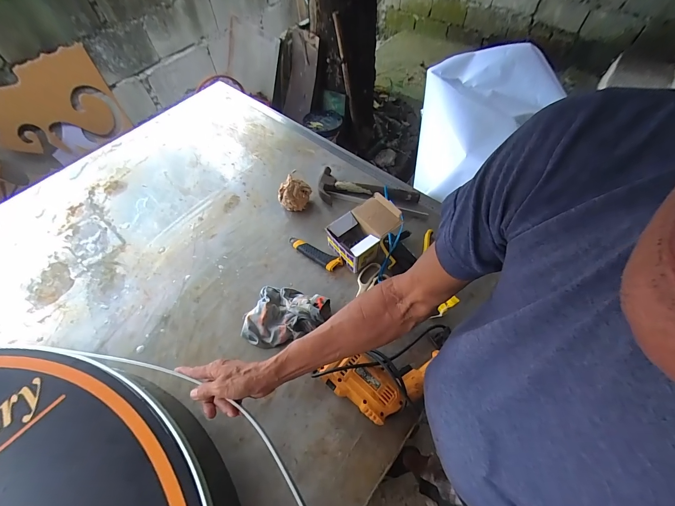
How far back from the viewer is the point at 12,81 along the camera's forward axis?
1.20 meters

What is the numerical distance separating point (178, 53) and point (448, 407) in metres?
2.00

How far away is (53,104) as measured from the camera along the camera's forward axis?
4.371 ft

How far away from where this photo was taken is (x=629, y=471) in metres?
0.18

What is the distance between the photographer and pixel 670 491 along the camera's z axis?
161mm

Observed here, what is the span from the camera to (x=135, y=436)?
0.44 meters

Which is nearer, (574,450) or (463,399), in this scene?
(574,450)

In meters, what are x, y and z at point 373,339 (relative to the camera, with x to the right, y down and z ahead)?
(0.053, 0.128, 0.443)

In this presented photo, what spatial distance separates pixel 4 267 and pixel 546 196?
113.4cm

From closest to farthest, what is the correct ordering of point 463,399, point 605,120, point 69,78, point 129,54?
point 605,120 → point 463,399 → point 69,78 → point 129,54

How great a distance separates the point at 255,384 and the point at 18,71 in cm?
165.8

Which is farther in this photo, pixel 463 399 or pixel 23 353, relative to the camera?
pixel 23 353

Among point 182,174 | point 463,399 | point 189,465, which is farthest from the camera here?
point 182,174

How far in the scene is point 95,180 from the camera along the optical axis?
92.2 cm

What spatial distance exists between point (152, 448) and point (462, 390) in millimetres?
441

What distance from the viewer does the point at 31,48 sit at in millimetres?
1205

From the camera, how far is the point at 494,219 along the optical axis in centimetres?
26.8

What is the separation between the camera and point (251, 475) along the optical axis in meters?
0.55

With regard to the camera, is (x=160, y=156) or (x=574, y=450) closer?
(x=574, y=450)

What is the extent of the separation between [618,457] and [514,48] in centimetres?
149.3

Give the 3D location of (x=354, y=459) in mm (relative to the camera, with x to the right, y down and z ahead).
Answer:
(31, 378, 550)

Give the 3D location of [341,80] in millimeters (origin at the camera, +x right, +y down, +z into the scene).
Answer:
(22, -964, 1678)

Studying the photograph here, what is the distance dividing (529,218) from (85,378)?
2.127ft
